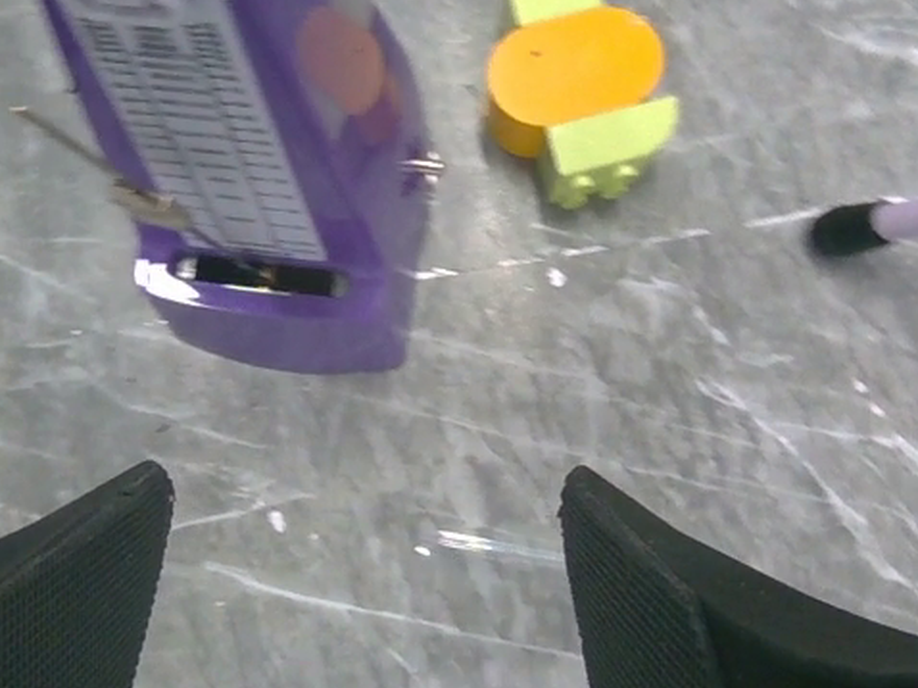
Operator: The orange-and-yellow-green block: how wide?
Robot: That'd be about 66 millimetres.
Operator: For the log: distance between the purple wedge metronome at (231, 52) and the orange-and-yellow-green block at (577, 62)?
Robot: It's about 181 millimetres.
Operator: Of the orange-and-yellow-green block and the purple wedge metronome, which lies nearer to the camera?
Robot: The purple wedge metronome is closer.
